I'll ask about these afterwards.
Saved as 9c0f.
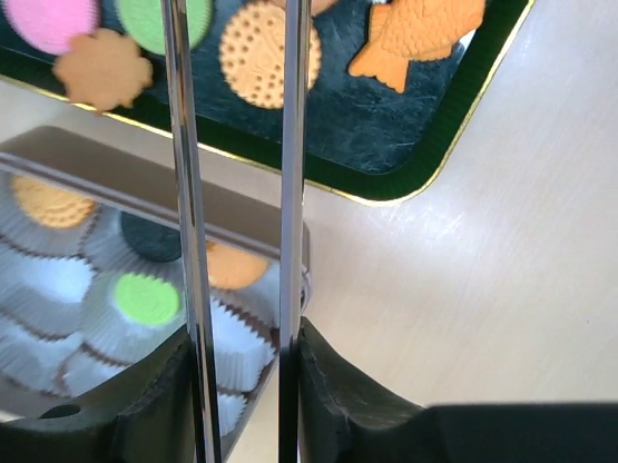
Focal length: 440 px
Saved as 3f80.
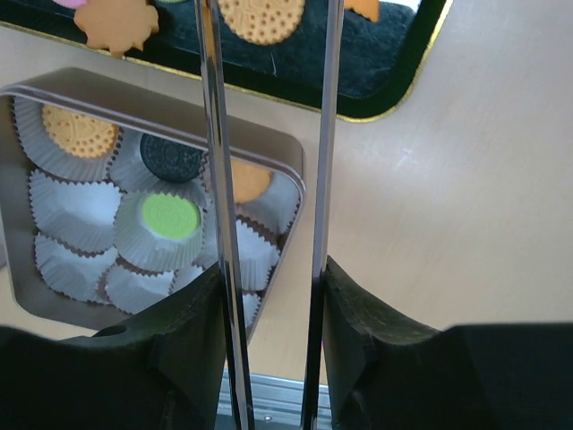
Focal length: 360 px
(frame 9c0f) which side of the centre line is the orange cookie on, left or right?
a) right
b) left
b
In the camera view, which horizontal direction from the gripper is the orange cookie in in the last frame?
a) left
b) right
a
